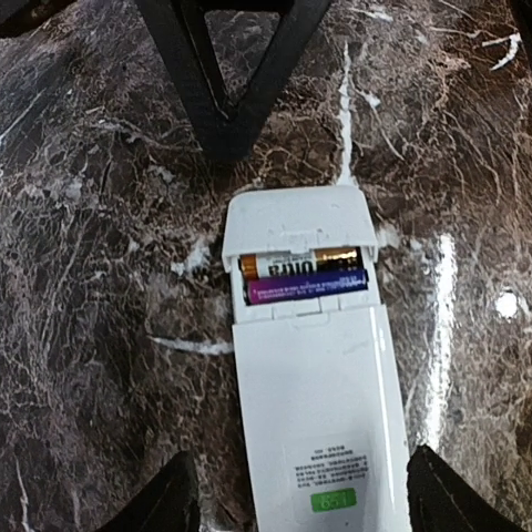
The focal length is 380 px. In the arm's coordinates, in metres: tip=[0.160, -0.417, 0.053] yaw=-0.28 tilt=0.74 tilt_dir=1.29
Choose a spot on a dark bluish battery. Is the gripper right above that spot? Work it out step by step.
Dark bluish battery: at (328, 283)
Spot straight below the gripper: (304, 454)
Gap right in the picture ~ 0.010 m
Gap up in the picture ~ 0.059 m
Picture right, in the arm's axes = (cos(yaw), sin(yaw)) = (cos(-0.28), sin(-0.28)) = (0.961, -0.276)
Picture up, in the arm's axes = (-sin(yaw), cos(yaw)) = (0.276, 0.961)
Move = gap right * picture right + gap up * picture up = 0.010 * (0.961, -0.276) + 0.059 * (0.276, 0.961) = (0.026, 0.054) m
Goal = tip + move = (0.160, -0.417) + (0.026, 0.054) = (0.186, -0.363) m
Distance to move = sqrt(0.026**2 + 0.054**2) = 0.060 m
Lined up (within 0.02 m)? 0.060 >= 0.02, so no
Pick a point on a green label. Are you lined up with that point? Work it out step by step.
Green label: at (340, 499)
Spot straight below the gripper: (304, 454)
Gap right in the picture ~ 0.012 m
Gap up in the picture ~ -0.016 m
Picture right, in the arm's axes = (cos(yaw), sin(yaw)) = (cos(-0.28), sin(-0.28)) = (0.961, -0.276)
Picture up, in the arm's axes = (-sin(yaw), cos(yaw)) = (0.276, 0.961)
Move = gap right * picture right + gap up * picture up = 0.012 * (0.961, -0.276) + (-0.016) * (0.276, 0.961) = (0.007, -0.019) m
Goal = tip + move = (0.160, -0.417) + (0.007, -0.019) = (0.167, -0.436) m
Distance to move = sqrt(0.007**2 + (-0.019)**2) = 0.02025 m
Lined up (within 0.02 m)? 0.02025 >= 0.02, so no
